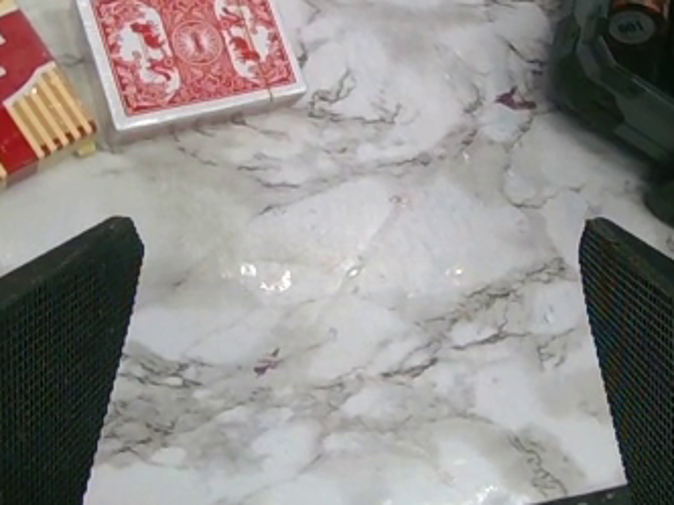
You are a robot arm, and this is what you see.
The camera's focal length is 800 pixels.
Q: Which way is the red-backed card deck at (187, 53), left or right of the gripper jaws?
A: left
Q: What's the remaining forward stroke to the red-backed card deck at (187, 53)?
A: 171 millimetres
